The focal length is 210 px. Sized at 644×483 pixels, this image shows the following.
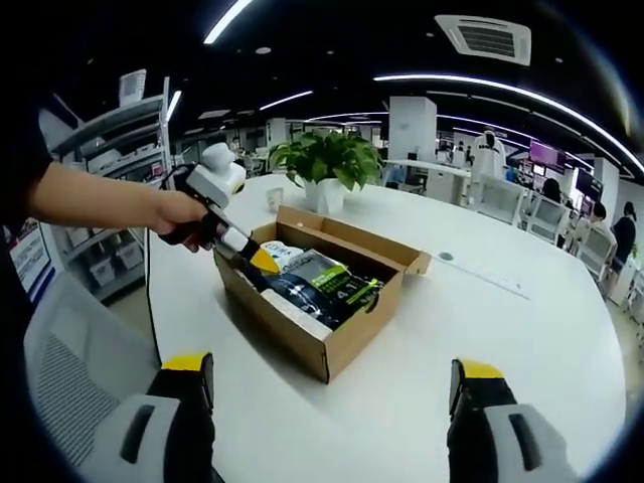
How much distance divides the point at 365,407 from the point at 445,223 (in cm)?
67.3

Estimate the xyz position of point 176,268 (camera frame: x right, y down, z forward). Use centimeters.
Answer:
(-40.4, 2.2, 45.1)

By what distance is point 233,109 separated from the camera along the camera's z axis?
178.25 inches

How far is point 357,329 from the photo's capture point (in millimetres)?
224

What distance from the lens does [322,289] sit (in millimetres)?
281

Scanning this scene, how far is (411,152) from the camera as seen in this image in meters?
4.639

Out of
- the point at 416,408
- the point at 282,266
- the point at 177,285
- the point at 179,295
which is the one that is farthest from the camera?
the point at 177,285

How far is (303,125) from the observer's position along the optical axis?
560.9cm

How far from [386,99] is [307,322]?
6.333 m

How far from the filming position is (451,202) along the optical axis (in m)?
2.797

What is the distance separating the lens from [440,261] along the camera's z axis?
464 mm

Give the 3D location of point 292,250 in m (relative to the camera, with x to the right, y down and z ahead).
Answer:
(-0.070, -0.017, 0.381)

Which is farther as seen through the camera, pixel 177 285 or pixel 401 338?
pixel 177 285

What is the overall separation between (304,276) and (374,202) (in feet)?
2.182

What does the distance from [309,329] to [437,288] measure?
0.280m

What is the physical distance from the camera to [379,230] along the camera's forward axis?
2.004ft

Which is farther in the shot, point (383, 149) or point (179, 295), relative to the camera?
point (383, 149)

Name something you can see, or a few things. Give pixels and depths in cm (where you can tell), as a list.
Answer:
- shoe box (342,337): 20.2 cm
- potted plant (324,166): 58.3 cm
- wide white table (523,332)
